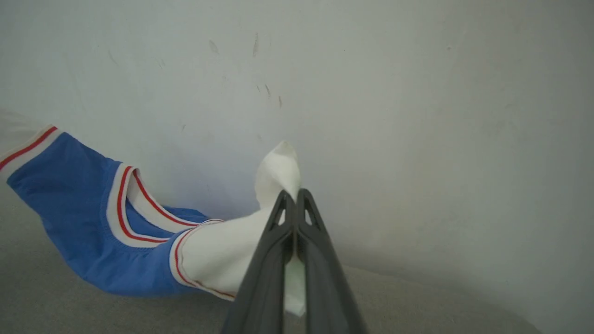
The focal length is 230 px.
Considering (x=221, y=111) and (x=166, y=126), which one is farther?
(x=166, y=126)

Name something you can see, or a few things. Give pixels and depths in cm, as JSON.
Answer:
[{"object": "grey tabletop", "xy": [93, 315], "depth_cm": 23.2}]

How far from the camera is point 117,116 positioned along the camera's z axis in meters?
0.436

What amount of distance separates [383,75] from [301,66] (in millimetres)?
101

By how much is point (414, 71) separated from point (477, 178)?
16.8cm

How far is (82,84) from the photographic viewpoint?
0.421 meters

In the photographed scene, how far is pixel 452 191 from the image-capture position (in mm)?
316

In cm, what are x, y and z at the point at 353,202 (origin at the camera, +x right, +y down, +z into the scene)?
(9.5, 6.0, 37.3)

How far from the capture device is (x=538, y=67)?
22.2 centimetres

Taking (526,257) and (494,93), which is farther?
(526,257)

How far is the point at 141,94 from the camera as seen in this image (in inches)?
15.42

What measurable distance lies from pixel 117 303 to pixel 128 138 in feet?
1.081

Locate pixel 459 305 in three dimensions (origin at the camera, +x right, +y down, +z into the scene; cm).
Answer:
(21.7, 18.6, 29.2)

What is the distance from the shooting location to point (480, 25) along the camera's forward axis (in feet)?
0.725

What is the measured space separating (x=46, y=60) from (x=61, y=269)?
1.359ft

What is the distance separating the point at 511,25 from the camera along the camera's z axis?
0.213m

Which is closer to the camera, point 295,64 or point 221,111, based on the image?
point 295,64

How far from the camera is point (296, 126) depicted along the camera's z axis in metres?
0.337
